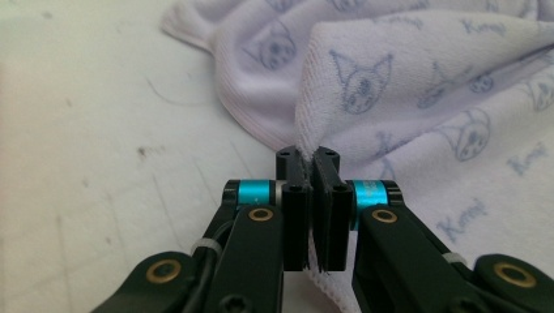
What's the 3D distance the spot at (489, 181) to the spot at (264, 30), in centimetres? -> 14.0
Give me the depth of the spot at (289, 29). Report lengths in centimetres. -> 16.4
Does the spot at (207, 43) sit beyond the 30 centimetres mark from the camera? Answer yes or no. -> No
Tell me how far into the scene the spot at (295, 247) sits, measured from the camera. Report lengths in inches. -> 3.2
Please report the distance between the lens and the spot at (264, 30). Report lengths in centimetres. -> 16.3
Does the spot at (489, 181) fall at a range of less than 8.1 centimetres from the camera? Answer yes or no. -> No
